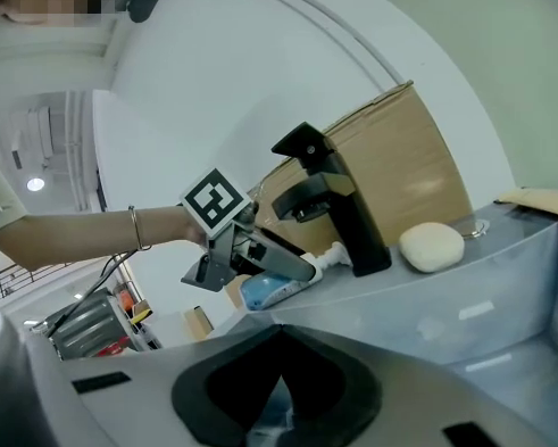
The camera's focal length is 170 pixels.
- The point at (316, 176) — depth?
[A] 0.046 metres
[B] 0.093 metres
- B
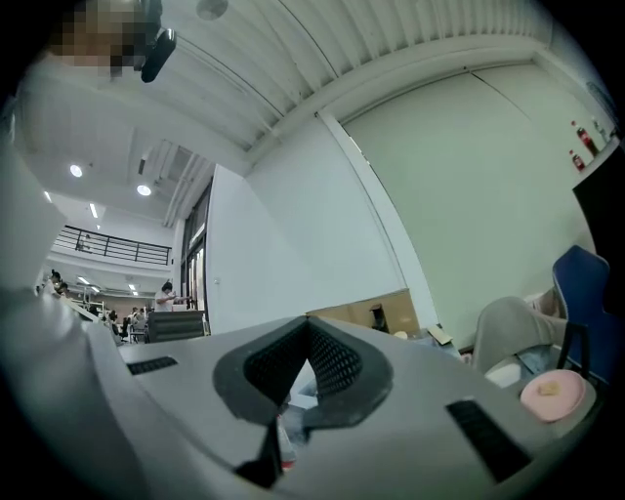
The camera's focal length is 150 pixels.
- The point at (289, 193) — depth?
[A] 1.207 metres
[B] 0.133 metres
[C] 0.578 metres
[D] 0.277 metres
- A
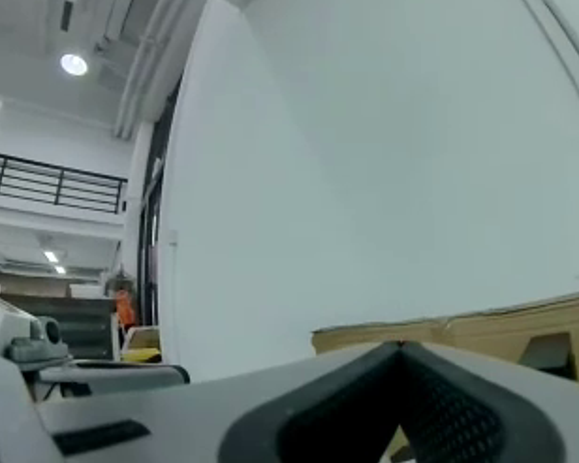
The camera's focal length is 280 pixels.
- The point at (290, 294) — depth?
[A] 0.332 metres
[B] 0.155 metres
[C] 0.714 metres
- C
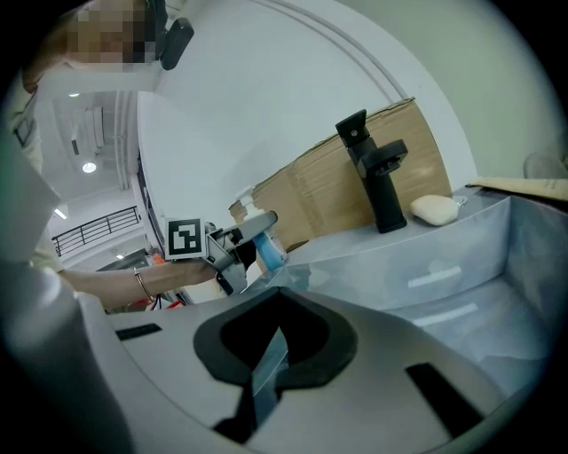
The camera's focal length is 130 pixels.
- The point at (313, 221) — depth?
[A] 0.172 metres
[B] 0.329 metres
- B
